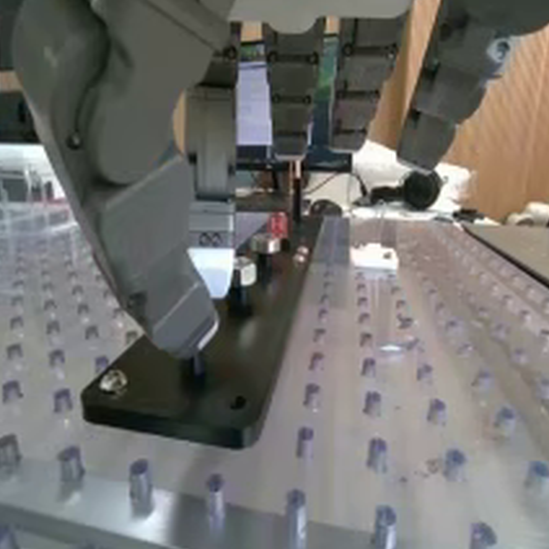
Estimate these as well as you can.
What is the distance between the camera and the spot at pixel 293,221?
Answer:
45.0 cm.
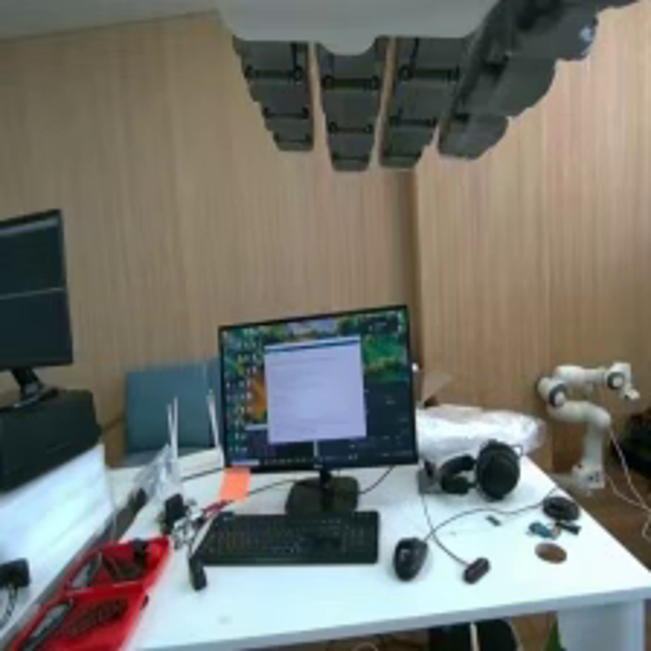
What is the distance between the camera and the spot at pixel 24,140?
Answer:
275.7 cm.
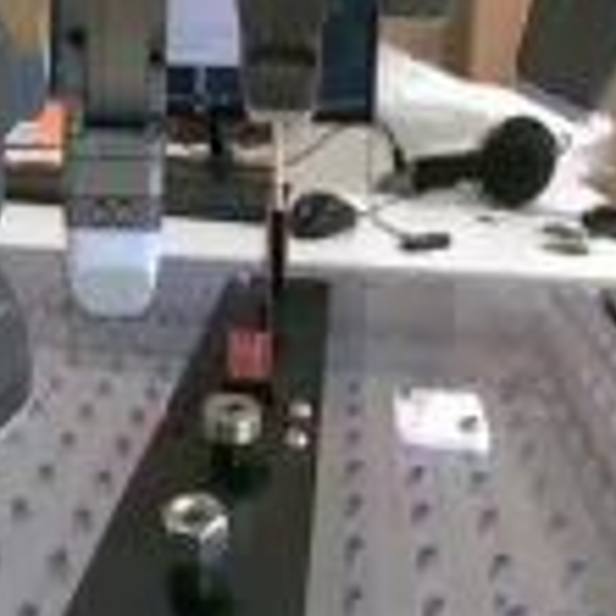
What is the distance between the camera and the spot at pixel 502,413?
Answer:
37.0 cm.
